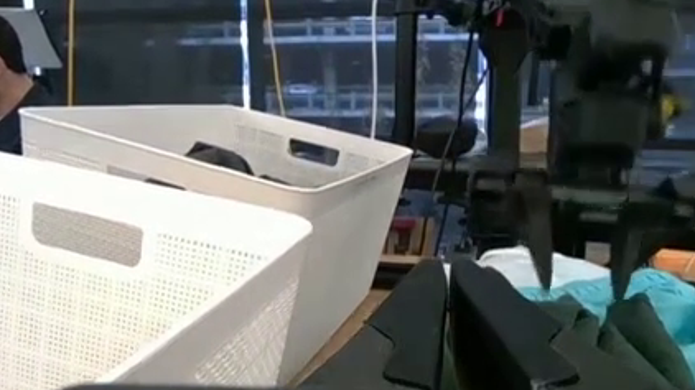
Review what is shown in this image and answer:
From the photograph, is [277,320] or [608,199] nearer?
[277,320]

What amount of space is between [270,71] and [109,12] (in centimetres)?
94.4

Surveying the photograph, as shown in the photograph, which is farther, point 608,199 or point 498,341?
point 608,199

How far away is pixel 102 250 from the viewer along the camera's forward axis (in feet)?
1.097

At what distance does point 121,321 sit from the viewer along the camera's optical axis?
334 millimetres

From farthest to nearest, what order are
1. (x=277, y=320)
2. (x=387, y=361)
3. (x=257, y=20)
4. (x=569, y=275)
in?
(x=257, y=20) > (x=569, y=275) > (x=277, y=320) > (x=387, y=361)

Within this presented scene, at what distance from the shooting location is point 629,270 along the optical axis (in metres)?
0.379

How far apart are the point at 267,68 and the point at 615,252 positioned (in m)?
2.627

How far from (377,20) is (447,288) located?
276.4 centimetres

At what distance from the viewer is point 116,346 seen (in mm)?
337

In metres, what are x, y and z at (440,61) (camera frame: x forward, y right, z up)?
(2.505, 0.444, 0.632)

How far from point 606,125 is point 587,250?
643 millimetres

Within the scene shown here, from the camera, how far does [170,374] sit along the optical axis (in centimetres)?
16.2

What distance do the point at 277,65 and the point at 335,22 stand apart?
0.376 meters

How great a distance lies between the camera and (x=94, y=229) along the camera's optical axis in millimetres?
335

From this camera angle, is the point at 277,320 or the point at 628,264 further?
the point at 628,264

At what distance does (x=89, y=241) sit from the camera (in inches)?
13.26

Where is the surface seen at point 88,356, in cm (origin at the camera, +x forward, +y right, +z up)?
(34.3, -16.2, -10.1)

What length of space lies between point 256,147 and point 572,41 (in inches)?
20.58

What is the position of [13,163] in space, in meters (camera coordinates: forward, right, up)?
(0.349, -0.210, 0.020)

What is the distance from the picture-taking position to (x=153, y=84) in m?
2.971

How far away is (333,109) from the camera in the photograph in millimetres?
2816

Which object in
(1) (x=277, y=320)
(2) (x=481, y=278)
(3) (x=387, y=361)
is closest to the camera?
(3) (x=387, y=361)
